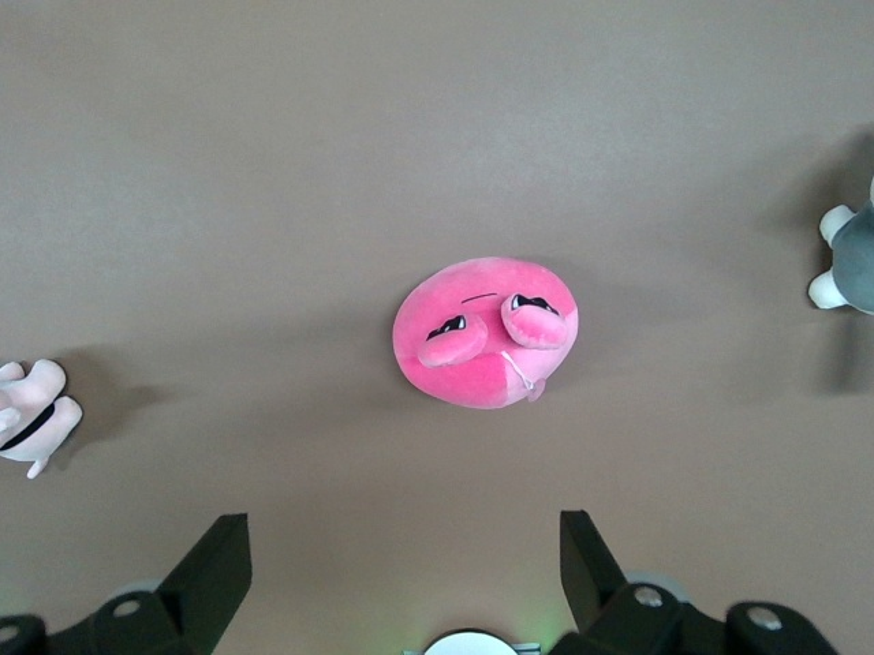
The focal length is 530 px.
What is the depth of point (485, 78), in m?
0.56
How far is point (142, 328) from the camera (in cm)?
63.7
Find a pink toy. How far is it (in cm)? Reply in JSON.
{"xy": [486, 328], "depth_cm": 45.2}
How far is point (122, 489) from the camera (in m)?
0.68
